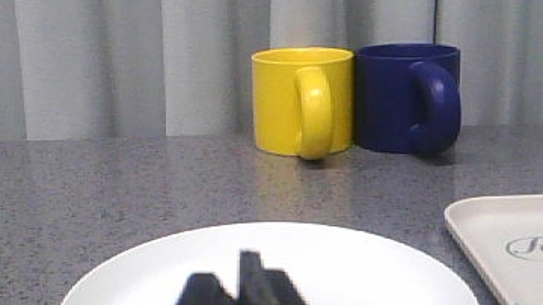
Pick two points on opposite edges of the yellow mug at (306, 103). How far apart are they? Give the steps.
Real span ≈ 8.5 cm
Edge pixels: (254, 103), (352, 103)
Span in the image = 352 − 254 = 98 px
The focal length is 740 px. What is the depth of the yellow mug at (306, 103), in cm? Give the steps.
Depth = focal length × real span / span in the image = 740 × 8.5 / 98 = 64.2 cm
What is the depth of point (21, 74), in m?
0.717
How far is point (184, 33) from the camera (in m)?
0.698
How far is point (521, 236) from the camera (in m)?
0.439
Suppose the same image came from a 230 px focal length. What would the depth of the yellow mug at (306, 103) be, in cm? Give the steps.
Depth = focal length × real span / span in the image = 230 × 8.5 / 98 = 19.9 cm
